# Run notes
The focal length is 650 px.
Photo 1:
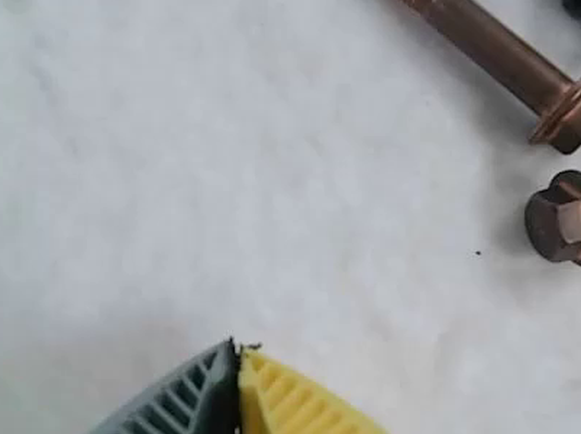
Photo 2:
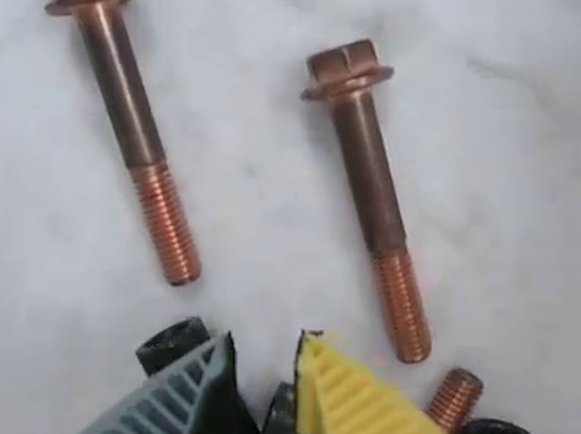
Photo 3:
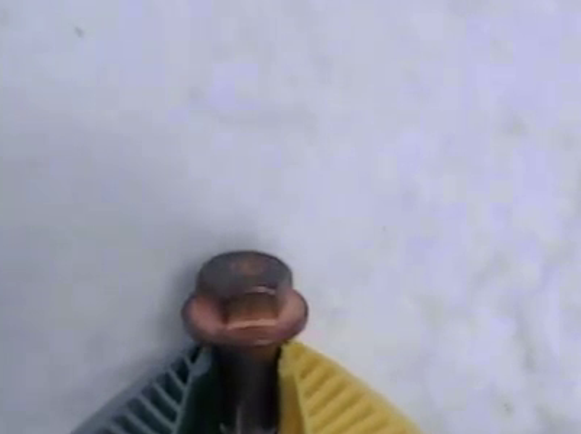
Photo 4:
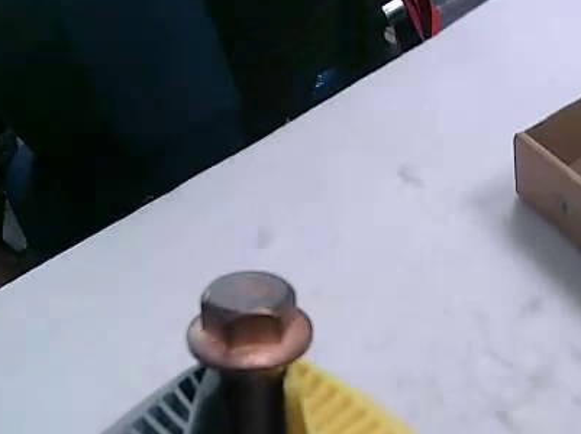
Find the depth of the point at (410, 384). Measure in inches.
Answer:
Approx. 15 inches
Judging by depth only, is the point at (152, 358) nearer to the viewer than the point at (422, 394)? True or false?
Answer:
False
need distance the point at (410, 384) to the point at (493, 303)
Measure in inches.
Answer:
Approx. 3 inches
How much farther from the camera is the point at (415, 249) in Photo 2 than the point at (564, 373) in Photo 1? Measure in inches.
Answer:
1 inch
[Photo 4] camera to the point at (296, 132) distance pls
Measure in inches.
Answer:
Approx. 23 inches
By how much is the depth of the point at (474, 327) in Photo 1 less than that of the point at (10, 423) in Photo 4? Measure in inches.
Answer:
12 inches
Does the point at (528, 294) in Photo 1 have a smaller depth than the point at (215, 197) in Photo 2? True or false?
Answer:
True
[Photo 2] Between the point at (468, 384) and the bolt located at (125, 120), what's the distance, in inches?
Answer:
Approx. 4 inches
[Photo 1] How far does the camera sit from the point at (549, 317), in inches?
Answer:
Approx. 6 inches
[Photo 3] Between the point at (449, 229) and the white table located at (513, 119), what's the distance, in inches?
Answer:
Approx. 1 inch
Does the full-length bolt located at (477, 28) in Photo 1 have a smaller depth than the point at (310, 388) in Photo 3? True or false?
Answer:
False
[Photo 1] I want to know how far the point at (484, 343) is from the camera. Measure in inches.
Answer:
Approx. 6 inches
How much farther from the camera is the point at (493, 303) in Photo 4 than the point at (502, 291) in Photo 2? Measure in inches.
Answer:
9 inches
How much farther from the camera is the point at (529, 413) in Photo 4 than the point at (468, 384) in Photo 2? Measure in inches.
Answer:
7 inches
